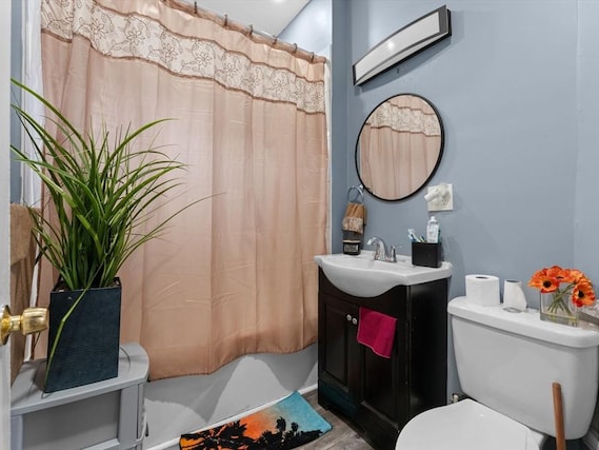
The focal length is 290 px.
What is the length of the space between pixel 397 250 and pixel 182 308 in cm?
114

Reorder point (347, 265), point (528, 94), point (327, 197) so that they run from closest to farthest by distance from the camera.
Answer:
point (528, 94), point (347, 265), point (327, 197)

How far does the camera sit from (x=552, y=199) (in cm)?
100

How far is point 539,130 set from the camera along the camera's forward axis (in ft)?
3.38

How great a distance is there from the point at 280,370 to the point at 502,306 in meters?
1.24

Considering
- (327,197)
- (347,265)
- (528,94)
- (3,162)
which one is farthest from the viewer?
(327,197)

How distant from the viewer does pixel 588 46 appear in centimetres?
89

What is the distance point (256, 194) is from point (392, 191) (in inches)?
30.0

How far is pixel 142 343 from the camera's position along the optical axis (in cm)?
128

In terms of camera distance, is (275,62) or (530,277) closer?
(530,277)

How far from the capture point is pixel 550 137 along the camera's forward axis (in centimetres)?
100

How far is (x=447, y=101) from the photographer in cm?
132

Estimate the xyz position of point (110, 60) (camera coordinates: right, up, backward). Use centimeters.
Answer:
(-79, 69, -122)

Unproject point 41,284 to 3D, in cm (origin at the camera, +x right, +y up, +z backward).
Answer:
(-95, -22, -108)

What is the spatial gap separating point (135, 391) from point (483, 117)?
1.60 meters

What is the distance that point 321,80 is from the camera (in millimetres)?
1824

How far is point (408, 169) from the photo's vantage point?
151cm

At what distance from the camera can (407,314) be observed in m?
1.16

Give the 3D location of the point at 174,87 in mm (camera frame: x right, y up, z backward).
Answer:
(-587, 643, -1362)

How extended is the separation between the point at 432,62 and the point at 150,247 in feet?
5.23

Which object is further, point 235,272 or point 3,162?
point 235,272

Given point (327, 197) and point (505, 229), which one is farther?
point (327, 197)

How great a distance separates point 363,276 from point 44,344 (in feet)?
4.14
